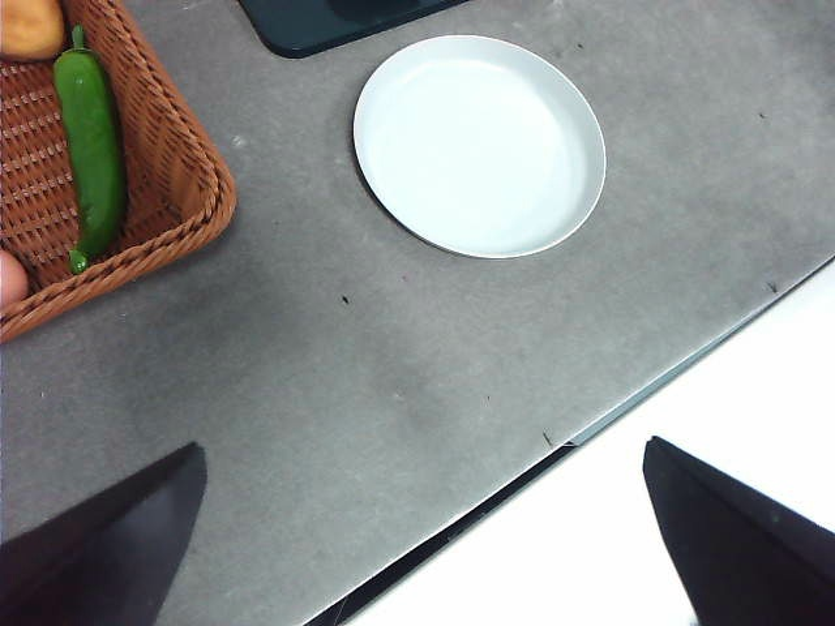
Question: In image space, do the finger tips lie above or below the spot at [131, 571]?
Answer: The finger tips appear above the spot at [131, 571] in the image.

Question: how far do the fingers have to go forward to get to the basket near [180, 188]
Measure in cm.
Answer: The basket near [180, 188] is 25.5cm ahead.

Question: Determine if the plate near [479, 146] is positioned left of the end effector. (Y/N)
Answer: N

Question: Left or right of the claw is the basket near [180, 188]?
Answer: The answer is left.

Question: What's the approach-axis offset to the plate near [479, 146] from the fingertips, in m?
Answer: Something like 0.354m.

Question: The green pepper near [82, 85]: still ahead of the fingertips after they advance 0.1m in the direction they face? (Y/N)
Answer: Y

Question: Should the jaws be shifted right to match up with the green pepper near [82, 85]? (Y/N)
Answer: N

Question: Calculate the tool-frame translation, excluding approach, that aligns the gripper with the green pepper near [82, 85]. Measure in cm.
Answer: Move 20.9cm to the left and 7.5cm up.

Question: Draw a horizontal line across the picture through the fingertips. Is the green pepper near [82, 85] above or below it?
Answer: In the picture, the green pepper near [82, 85] is above the fingertips.

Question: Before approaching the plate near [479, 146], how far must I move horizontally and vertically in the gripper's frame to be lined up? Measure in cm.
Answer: Move the gripper 3.8cm to the right and 3.3cm up.

